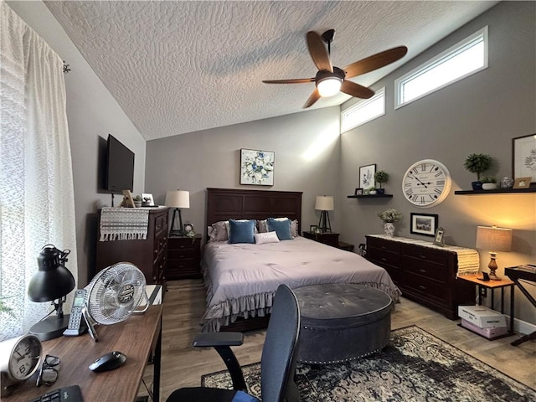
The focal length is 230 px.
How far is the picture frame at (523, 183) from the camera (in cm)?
237.5
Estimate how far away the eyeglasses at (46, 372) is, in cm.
77.8
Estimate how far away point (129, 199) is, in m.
2.398
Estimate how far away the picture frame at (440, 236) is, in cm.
312.3
